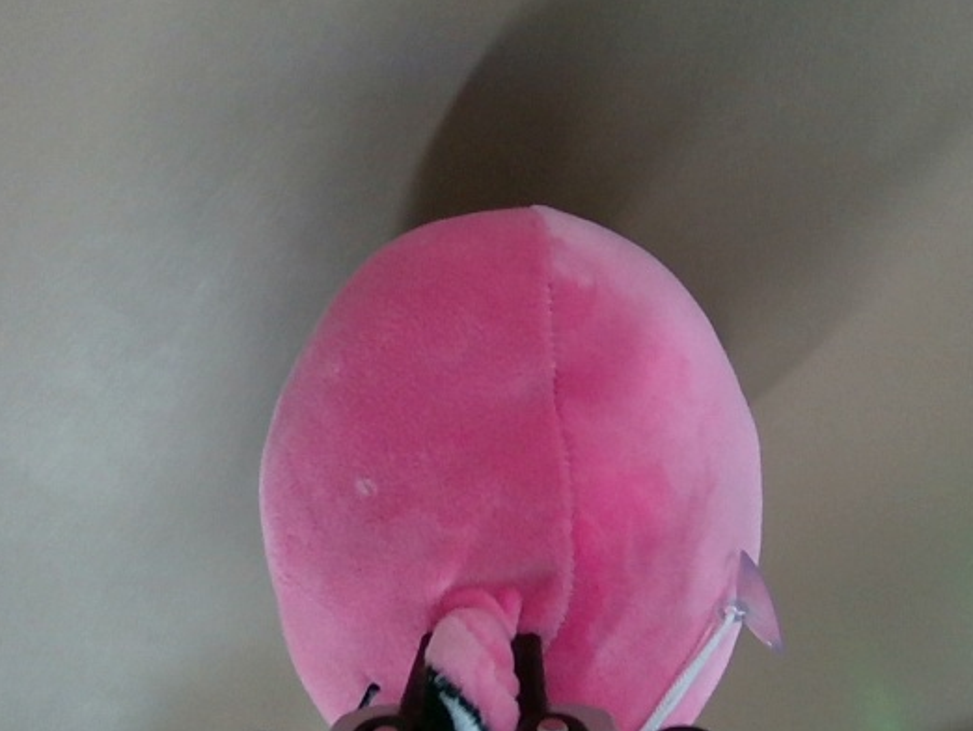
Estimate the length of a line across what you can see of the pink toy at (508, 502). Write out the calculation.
Physical size ≈ 13.5 cm
Endpoints: (290, 646), (726, 360)
Size in the image = sqrt((726 - 290)^2 + (646 - 360)^2) = 521 px
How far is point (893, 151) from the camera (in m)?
0.236
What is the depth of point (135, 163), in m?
0.230
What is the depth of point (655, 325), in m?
0.182
